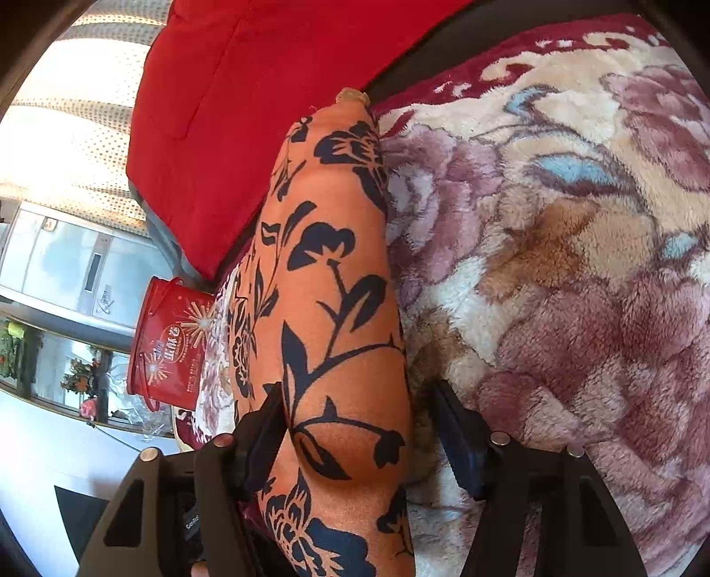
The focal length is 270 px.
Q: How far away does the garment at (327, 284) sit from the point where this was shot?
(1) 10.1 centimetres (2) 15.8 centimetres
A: (1)
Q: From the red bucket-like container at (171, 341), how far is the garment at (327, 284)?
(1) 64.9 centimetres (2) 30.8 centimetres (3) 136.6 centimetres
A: (1)
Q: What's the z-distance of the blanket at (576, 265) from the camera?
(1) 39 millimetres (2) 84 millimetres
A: (2)
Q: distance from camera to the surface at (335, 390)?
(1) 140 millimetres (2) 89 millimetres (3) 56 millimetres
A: (2)
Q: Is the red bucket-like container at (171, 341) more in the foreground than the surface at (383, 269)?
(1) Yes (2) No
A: (2)
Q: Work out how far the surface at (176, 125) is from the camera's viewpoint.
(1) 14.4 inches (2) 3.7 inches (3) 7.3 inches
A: (1)
